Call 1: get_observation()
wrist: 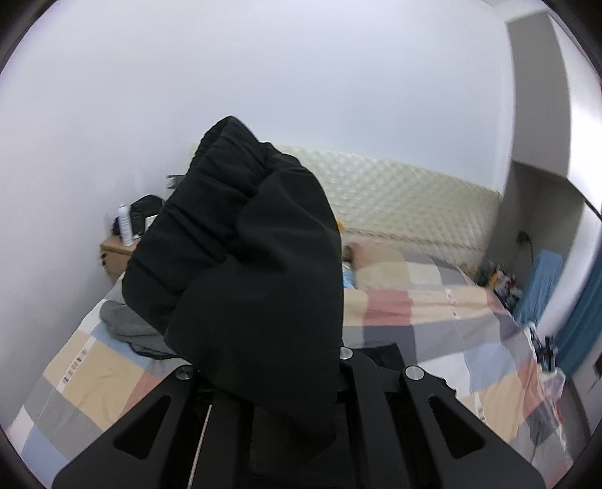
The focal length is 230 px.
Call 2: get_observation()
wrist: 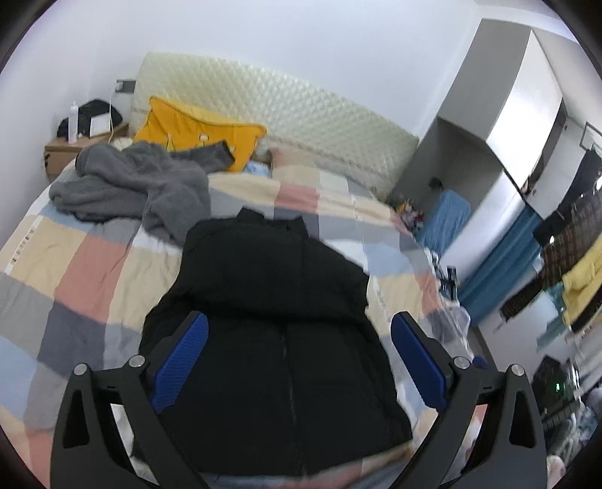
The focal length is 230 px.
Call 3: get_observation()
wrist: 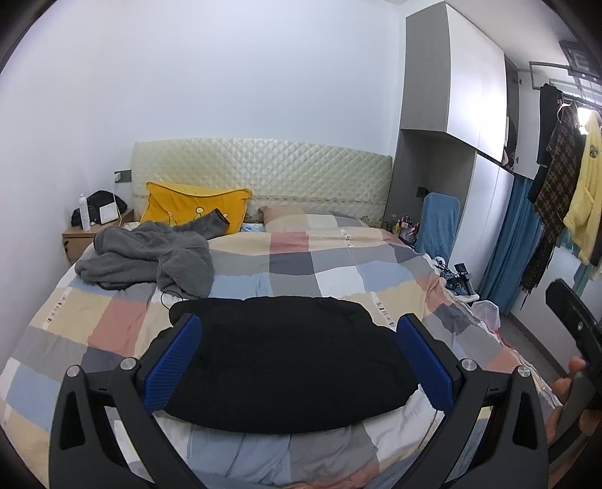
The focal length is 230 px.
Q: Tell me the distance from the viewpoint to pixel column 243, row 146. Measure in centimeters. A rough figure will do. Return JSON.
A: {"estimate_cm": 125}
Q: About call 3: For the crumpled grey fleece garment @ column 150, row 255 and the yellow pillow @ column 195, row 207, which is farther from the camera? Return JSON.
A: {"estimate": "yellow pillow"}
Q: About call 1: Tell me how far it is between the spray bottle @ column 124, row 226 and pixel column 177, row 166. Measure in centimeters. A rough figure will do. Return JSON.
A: {"estimate_cm": 46}
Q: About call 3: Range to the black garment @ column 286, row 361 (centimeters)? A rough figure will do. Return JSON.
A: {"estimate_cm": 35}
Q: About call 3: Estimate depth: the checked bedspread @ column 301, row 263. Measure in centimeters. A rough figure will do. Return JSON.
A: {"estimate_cm": 96}
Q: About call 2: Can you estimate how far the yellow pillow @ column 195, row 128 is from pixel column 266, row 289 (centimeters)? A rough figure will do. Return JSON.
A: {"estimate_cm": 90}
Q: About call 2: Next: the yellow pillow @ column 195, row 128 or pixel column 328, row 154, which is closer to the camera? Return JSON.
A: {"estimate": "yellow pillow @ column 195, row 128"}
